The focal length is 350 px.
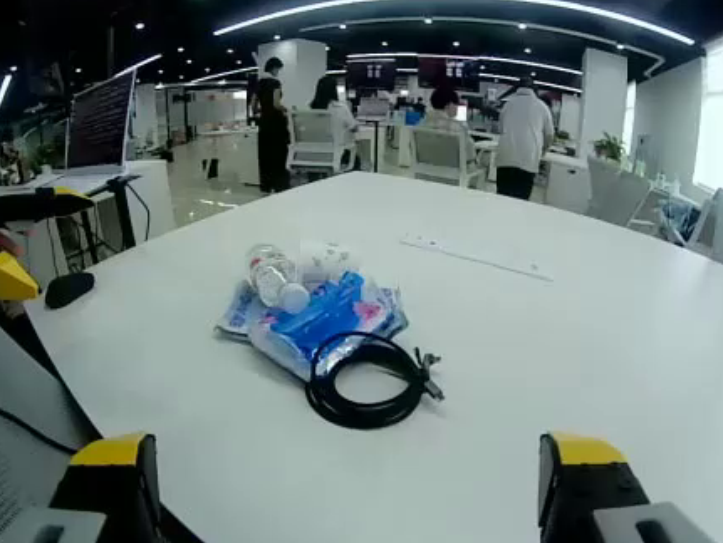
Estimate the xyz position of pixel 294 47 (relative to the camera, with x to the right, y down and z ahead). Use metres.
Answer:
(-1.103, -3.881, 5.161)

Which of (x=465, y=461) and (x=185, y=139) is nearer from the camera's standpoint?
(x=465, y=461)

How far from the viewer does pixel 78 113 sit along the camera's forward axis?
68.0cm

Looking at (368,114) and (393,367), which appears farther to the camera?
(368,114)

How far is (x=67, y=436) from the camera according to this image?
22.4 cm

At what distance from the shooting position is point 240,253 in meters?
0.600

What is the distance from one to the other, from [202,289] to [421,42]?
6467 millimetres

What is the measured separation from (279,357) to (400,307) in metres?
0.155

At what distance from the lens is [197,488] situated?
20.9 cm

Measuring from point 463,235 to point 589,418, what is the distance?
1.643ft

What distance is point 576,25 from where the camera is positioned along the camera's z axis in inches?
136.32

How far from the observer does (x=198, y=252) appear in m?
0.604

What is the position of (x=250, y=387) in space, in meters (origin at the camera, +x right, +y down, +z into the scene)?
(-0.106, 0.111, 0.315)

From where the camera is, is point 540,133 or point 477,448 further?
point 540,133

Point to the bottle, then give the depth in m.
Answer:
(275, 277), 0.417 m

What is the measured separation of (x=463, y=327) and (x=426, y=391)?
0.139m

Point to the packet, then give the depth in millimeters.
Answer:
[306,324], 345 millimeters

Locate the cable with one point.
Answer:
(369, 377)

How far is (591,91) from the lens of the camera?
13.535 ft

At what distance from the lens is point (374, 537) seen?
18.9cm
